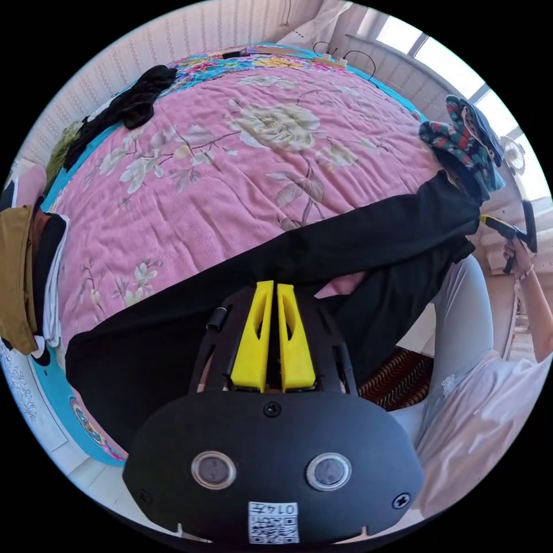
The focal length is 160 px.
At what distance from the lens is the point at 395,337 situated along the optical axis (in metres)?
0.202

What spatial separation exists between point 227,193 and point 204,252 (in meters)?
0.092

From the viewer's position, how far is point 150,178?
7.45 inches

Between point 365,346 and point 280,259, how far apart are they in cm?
16.5

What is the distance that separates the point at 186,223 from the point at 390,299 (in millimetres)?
306

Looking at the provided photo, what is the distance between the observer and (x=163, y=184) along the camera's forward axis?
0.192m

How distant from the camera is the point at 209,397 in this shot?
47 mm

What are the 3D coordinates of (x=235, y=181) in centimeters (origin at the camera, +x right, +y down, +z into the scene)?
(-6.3, -14.7, 20.8)

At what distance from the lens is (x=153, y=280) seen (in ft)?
0.573

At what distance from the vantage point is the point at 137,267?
17.3 cm

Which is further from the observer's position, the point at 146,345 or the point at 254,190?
the point at 254,190

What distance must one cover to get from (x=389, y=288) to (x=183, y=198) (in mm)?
326

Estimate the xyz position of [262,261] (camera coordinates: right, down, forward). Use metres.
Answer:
(-0.018, -0.024, 0.193)

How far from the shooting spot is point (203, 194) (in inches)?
7.86

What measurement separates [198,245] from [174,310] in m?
0.086

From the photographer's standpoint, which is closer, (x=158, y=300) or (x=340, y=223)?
(x=158, y=300)

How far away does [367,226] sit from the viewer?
21.1 cm

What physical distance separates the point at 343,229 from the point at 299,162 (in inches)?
5.24

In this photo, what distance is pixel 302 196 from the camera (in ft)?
0.696

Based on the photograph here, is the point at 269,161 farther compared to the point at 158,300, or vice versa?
the point at 269,161

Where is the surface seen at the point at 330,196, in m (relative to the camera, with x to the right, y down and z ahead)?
(0.079, -0.126, 0.215)
